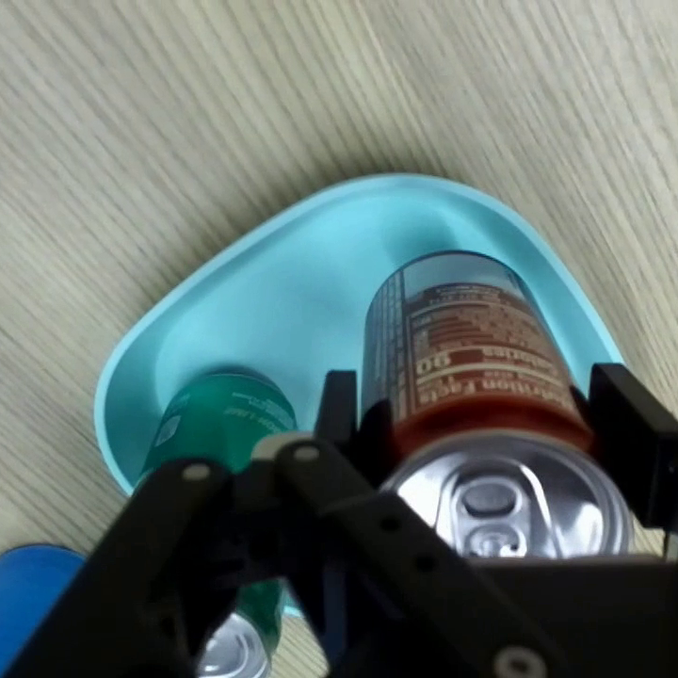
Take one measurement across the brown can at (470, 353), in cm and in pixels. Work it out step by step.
Actual span ≈ 5.0 cm
Endpoints: (363, 360), (558, 349)
Span in the image = sqrt((558 - 363)^2 + (360 - 349)^2) = 195 px
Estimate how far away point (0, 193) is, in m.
0.239
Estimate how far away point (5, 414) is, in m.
0.286
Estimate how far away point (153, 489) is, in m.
0.113
